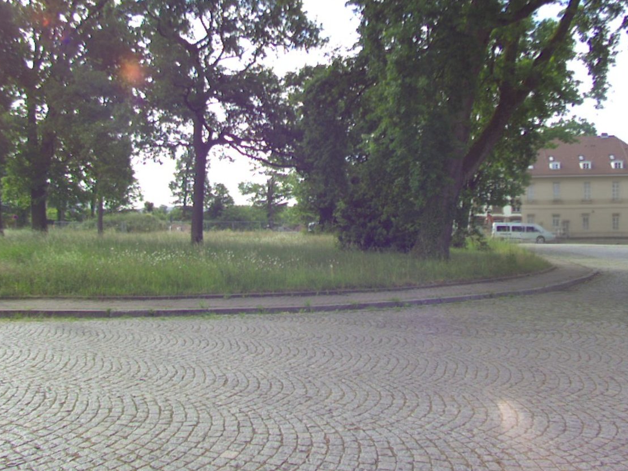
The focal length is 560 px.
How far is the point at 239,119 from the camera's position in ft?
86.9

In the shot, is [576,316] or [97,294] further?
[97,294]

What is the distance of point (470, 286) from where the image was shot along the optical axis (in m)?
14.7

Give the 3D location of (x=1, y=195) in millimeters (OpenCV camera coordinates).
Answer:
(-22176, -2709, 38209)

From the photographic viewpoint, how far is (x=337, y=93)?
61.0 ft

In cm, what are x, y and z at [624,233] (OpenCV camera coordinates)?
(3355, -37, 6469)

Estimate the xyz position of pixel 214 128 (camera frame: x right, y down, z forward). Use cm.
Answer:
(-571, -597, 3173)

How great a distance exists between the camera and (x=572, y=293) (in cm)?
1456

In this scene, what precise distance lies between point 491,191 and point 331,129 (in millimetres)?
28426

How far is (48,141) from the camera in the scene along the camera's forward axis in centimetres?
3919

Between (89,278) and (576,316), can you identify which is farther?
(89,278)

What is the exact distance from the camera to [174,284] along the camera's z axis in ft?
38.7

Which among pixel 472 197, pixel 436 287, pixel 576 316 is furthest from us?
pixel 472 197

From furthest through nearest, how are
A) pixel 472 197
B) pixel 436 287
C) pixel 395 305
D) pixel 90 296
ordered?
1. pixel 472 197
2. pixel 436 287
3. pixel 395 305
4. pixel 90 296

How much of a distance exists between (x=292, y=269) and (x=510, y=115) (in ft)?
36.5

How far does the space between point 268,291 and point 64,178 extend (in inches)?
1368

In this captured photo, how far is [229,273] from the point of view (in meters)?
12.2

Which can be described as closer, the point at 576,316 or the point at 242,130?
the point at 576,316

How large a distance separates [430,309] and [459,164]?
378 inches

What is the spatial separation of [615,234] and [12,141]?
200ft

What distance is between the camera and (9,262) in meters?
11.9

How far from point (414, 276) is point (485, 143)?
7.92 metres

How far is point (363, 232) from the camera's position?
27165 millimetres
